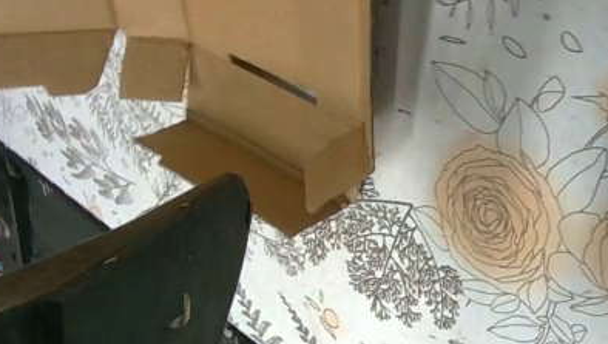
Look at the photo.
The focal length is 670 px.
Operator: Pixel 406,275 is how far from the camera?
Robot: ~8.3 inches
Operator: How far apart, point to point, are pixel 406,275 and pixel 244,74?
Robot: ~3.2 inches
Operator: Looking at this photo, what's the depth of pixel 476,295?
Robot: ~7.5 inches
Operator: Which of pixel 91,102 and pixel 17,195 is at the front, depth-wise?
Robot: pixel 91,102
